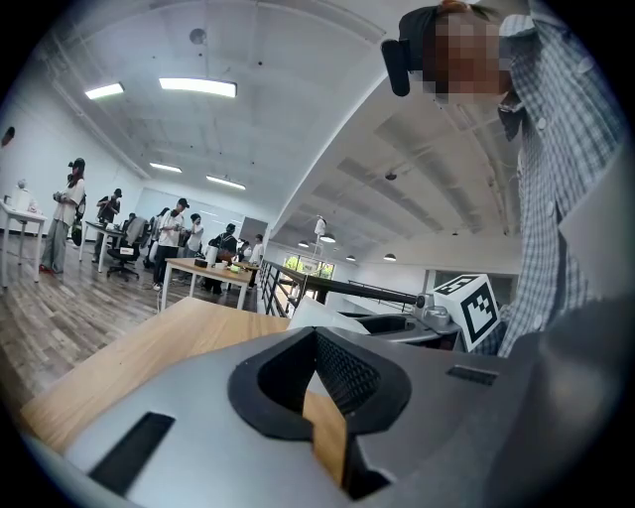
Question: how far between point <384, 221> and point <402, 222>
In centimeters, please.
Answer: 64.8 centimeters

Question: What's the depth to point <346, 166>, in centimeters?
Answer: 313.6 centimeters

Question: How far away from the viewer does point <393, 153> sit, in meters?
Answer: 2.424 meters

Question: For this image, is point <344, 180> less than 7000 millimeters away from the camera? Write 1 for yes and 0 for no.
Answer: 1

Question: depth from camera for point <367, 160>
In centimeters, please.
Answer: 285.0 centimeters

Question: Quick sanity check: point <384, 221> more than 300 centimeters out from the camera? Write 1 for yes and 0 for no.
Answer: 1

